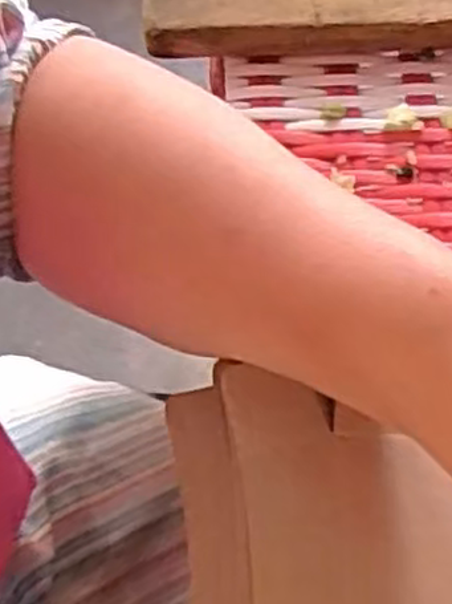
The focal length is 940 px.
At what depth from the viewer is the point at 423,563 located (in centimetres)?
29.1

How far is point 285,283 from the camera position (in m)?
0.27

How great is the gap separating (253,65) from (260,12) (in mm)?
22

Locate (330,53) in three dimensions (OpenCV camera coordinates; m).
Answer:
(0.044, -0.103, 0.379)

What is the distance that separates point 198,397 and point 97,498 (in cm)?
20.5

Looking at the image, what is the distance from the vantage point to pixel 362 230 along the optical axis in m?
0.27

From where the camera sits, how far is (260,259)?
0.905 feet

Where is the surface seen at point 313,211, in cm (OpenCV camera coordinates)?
(2.6, -2.7, 27.2)

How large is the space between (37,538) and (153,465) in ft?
0.29

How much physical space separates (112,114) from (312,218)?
8.3 centimetres

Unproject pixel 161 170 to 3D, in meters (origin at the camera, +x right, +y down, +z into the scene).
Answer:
(-0.020, -0.042, 0.295)

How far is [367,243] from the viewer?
26.1 cm

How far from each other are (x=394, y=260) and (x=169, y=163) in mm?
82

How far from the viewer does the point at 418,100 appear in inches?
14.72

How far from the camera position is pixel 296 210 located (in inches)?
10.74

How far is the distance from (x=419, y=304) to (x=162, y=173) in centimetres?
9.5

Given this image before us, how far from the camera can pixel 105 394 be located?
56.7cm

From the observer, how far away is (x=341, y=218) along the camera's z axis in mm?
270
